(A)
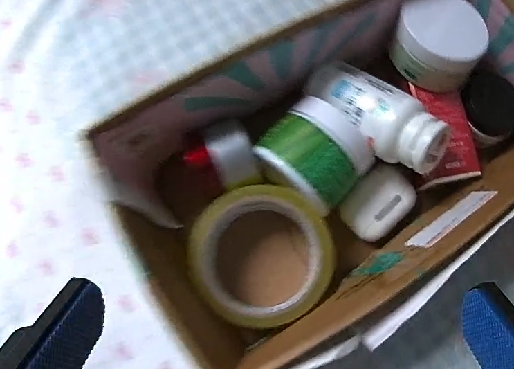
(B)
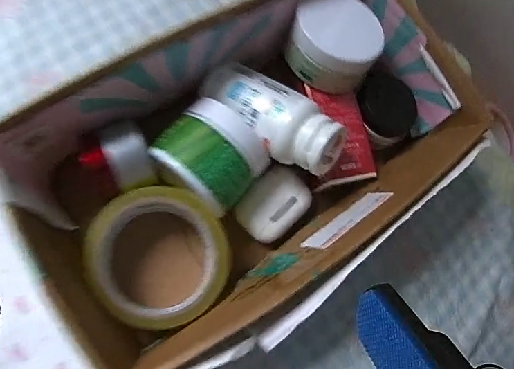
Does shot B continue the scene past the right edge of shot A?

yes

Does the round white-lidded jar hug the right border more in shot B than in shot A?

no

